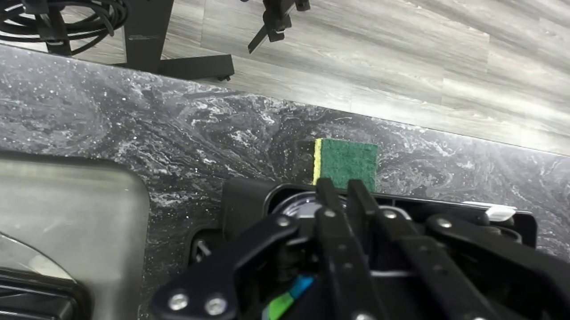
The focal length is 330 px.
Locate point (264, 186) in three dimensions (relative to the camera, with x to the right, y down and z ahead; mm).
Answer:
(-13, 16, 205)

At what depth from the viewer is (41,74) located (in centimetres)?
27.2

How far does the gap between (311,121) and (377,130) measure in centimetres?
9.9

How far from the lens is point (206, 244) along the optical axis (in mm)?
272

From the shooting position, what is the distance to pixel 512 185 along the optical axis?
541 millimetres

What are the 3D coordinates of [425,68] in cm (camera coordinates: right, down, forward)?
(73.2, -48.8, 170.5)

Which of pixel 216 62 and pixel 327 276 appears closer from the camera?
pixel 327 276

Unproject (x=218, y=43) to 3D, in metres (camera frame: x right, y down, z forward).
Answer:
(-0.245, -0.439, 1.216)

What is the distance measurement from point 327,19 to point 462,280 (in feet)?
4.926

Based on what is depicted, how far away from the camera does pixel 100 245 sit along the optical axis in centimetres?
41.1

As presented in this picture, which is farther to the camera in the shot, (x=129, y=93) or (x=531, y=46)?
(x=531, y=46)

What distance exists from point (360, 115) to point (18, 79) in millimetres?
341

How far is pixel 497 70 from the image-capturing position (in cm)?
199.5

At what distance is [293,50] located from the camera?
4.440 feet

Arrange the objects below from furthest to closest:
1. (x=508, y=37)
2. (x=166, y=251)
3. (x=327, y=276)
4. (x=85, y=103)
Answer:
(x=508, y=37), (x=166, y=251), (x=85, y=103), (x=327, y=276)

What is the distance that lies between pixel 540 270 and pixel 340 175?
0.284 m

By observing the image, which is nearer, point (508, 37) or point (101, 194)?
point (101, 194)

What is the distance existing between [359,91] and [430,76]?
495mm

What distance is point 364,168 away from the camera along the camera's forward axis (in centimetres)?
39.1

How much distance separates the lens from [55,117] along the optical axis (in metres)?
0.276

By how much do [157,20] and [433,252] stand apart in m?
0.667

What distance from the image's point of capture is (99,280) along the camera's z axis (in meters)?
0.411

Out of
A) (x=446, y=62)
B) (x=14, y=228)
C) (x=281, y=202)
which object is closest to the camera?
(x=281, y=202)
